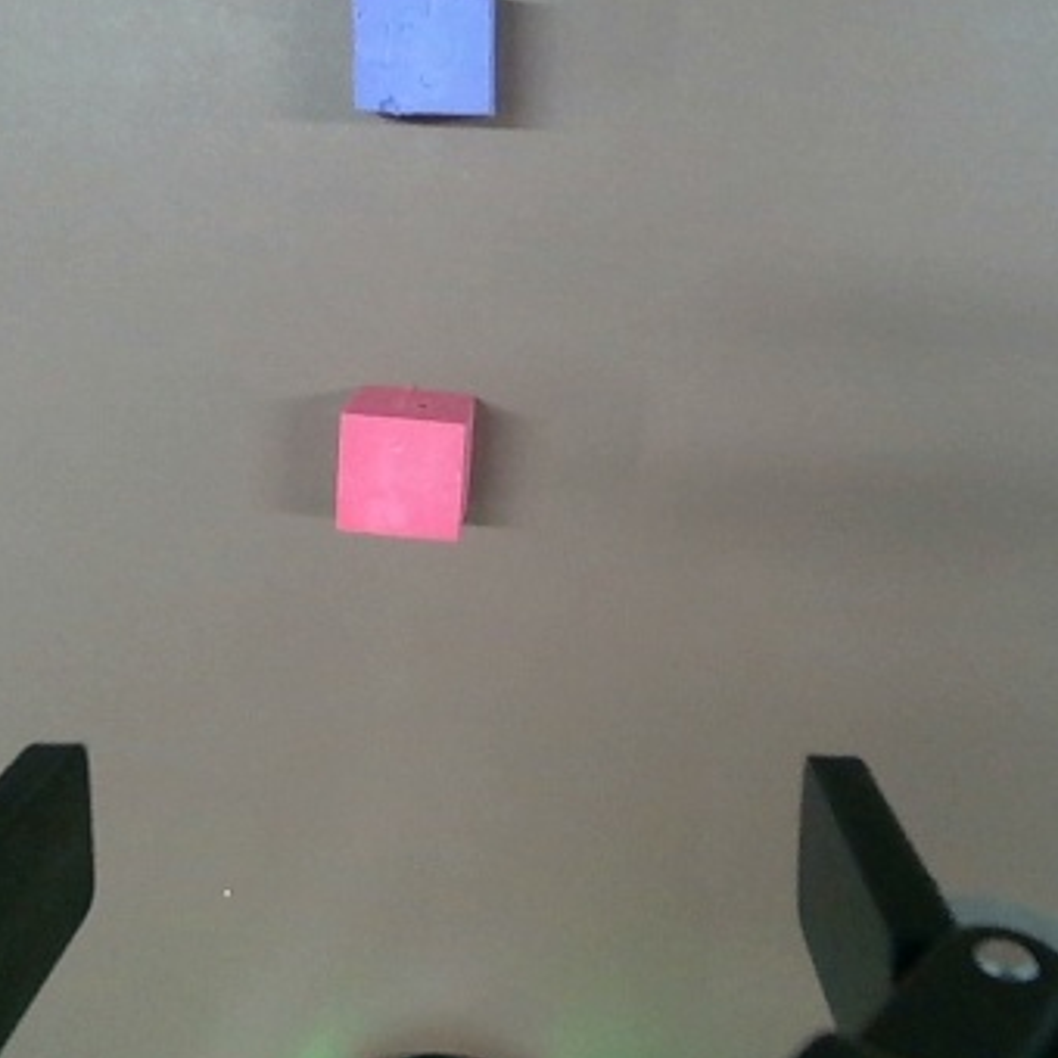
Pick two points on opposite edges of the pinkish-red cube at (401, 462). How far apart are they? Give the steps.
Physical span ≈ 6.1 cm
Opposite edges: (340, 456), (467, 469)
Span in pixels = sqrt((467 - 340)^2 + (469 - 456)^2) = 128 px
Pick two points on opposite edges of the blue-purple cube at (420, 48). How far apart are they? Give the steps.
Physical span ≈ 6.1 cm
Opposite edges: (356, 48), (493, 48)
Span in pixels = 493 - 356 = 137 px
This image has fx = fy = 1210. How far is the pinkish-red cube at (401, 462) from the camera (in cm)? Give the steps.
Depth = focal length * physical span / span in pixels = 1210 * 6.1 / 128 = 57.7 cm
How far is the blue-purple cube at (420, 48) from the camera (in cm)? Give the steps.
Depth = focal length * physical span / span in pixels = 1210 * 6.1 / 137 = 53.9 cm
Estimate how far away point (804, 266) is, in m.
0.61
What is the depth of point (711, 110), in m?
0.60
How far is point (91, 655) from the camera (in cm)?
66.5
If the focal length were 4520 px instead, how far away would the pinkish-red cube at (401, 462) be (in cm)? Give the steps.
Depth = focal length * physical span / span in pixels = 4520 * 6.1 / 128 = 215.4 cm
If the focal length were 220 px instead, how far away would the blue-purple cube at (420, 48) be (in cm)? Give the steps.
Depth = focal length * physical span / span in pixels = 220 * 6.1 / 137 = 9.8 cm
